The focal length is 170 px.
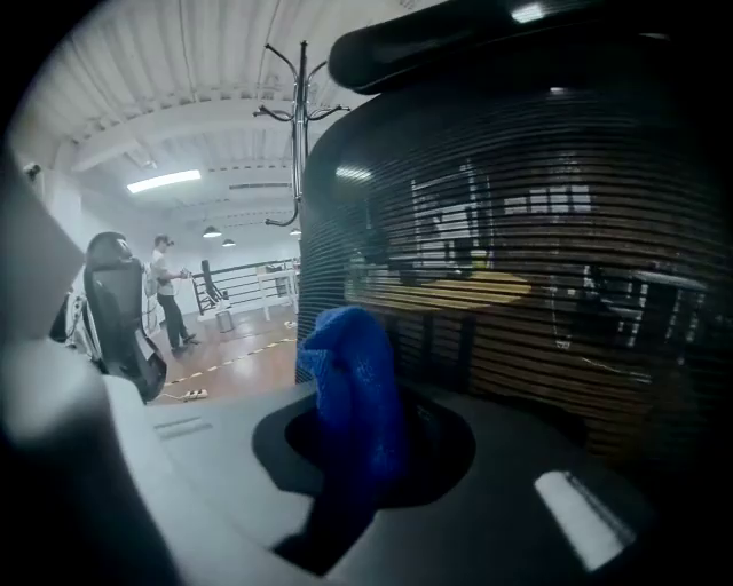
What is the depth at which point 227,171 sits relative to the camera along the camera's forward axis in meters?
2.474

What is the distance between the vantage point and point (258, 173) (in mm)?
2853

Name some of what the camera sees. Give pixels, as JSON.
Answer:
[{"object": "cloth", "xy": [351, 389]}]
